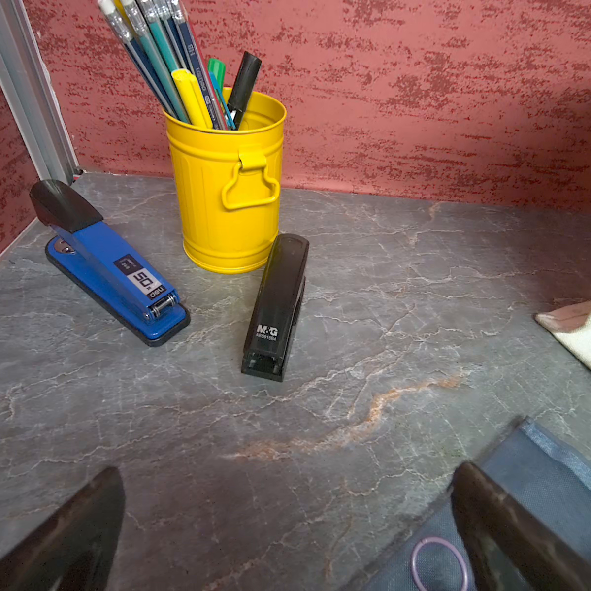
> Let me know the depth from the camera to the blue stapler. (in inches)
9.1
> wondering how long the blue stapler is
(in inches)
5.9
